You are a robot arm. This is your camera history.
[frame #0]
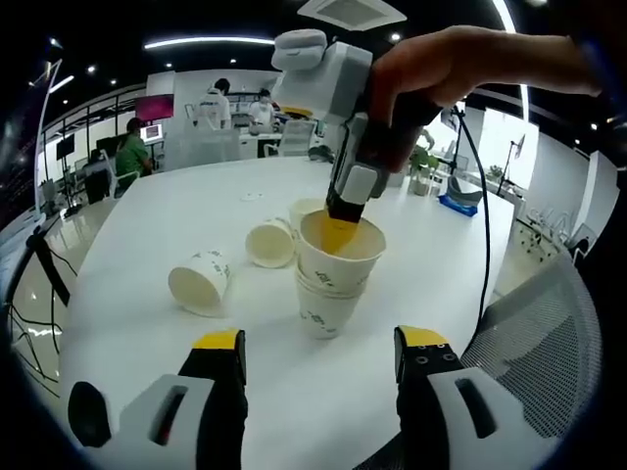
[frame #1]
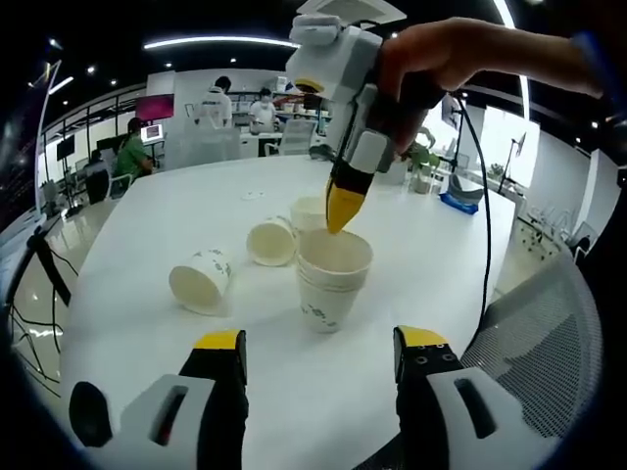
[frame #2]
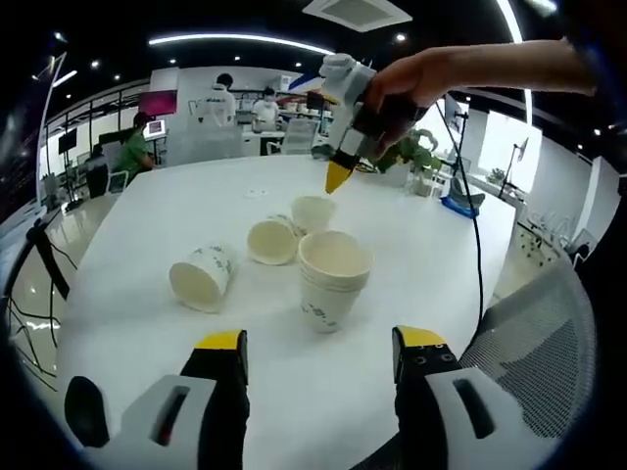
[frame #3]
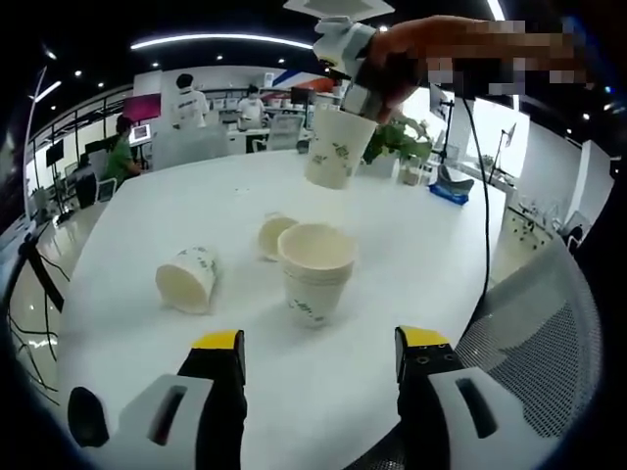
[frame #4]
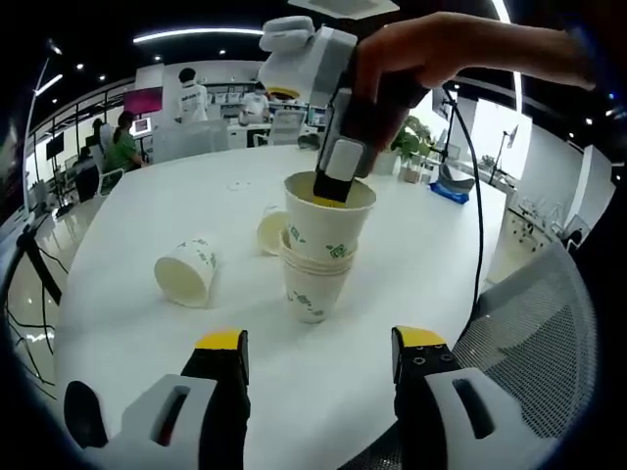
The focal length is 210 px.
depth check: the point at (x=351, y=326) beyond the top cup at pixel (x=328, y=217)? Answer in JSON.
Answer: {"result": true}
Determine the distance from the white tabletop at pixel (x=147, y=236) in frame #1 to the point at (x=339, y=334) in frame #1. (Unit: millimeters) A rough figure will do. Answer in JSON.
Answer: {"result_mm": 434}
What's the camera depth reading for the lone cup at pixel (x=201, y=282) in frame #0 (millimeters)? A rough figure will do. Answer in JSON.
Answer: {"result_mm": 199}
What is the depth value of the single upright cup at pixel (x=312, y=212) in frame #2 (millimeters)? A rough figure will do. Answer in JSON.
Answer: {"result_mm": 311}
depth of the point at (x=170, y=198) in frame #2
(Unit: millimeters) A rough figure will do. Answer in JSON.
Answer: {"result_mm": 493}
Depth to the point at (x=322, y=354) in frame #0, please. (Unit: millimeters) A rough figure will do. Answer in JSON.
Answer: {"result_mm": 201}
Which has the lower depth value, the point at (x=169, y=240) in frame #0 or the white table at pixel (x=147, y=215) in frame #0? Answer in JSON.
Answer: {"result": "point at (x=169, y=240) in frame #0"}
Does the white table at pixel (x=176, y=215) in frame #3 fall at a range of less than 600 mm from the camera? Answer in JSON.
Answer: {"result": true}
